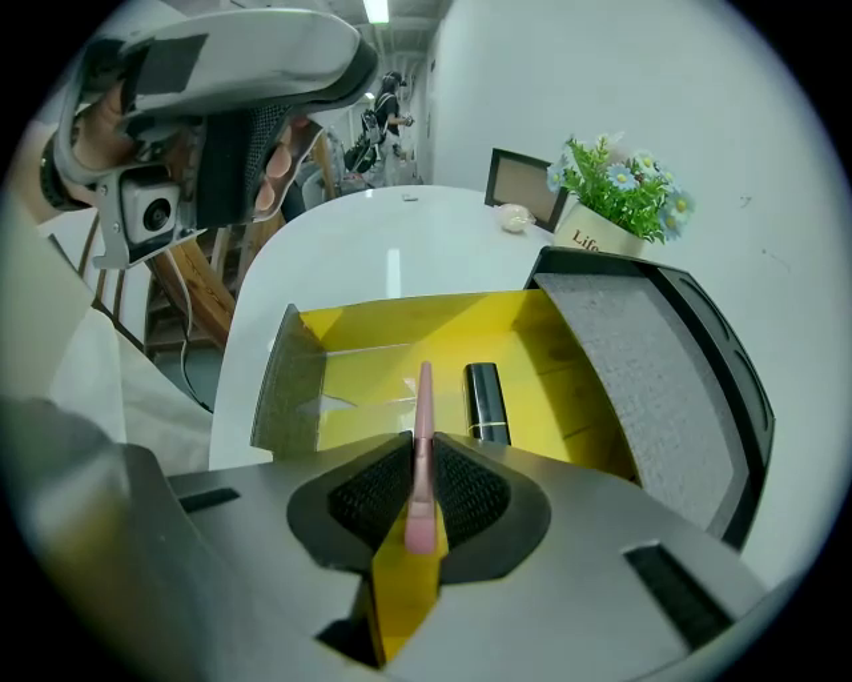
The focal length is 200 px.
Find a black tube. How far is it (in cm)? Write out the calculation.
Location: (486, 398)
Endpoints: (466, 407), (503, 401)
Span in the image = √((503 - 466)² + (407 - 401)²) = 37 px
Actual span ≈ 2.1 cm
Distance = focal length · actual span / span in the image = 200 · 2.1 / 37 = 11.4 cm
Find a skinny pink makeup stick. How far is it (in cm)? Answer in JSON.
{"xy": [424, 393], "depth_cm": 12.3}
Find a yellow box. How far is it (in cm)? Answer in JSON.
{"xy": [388, 325], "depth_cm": 13.4}
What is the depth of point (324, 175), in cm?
167.9
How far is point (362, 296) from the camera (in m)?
0.191
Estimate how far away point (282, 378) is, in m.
0.090
